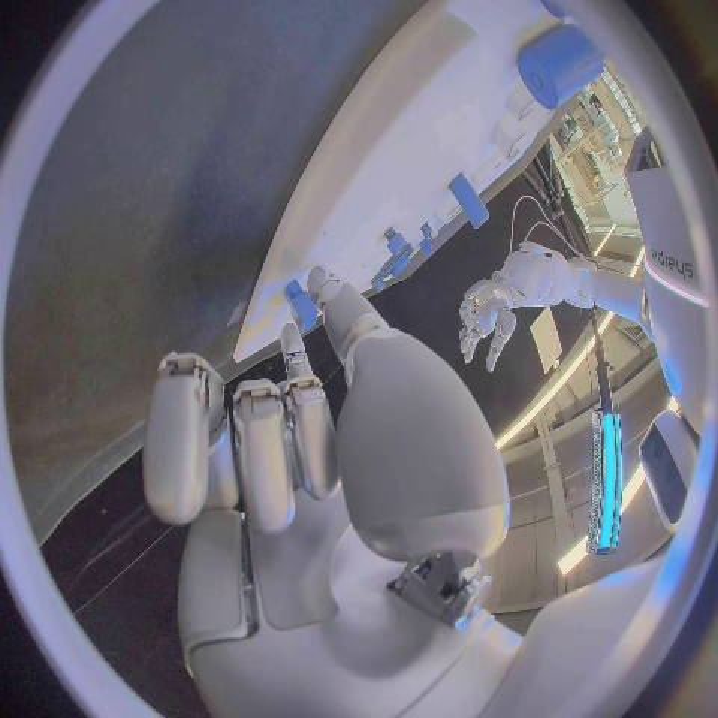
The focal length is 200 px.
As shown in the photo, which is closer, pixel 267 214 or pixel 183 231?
pixel 183 231

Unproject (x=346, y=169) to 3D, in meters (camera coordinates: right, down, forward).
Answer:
(-0.002, -0.055, 0.062)

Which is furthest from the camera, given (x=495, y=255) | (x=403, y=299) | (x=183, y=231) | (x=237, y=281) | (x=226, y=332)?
(x=403, y=299)

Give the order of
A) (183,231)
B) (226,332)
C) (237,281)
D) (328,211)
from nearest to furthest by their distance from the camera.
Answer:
(183,231)
(328,211)
(237,281)
(226,332)

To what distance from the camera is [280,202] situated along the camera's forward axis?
0.073 metres

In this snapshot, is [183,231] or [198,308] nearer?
[183,231]

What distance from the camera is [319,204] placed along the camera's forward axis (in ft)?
0.236

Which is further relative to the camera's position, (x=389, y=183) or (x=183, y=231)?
(x=389, y=183)

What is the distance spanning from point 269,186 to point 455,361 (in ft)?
3.825

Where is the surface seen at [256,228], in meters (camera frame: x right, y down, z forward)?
(-0.042, -0.046, 0.076)

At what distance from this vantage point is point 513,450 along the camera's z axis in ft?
7.454

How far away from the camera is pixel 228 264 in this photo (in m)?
0.079

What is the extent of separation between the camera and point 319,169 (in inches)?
2.53

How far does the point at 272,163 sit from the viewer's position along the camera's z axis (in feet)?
0.180

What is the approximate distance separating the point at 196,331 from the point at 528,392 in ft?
5.160

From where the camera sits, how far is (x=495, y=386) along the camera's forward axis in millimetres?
1058

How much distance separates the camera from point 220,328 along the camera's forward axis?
0.380ft

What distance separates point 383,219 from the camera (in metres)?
0.111

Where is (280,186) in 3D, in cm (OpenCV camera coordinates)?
(-2.9, -5.5, 6.6)

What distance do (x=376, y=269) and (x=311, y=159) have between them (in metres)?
0.219

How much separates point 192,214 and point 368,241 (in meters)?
0.106

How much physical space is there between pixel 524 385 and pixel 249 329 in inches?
58.78
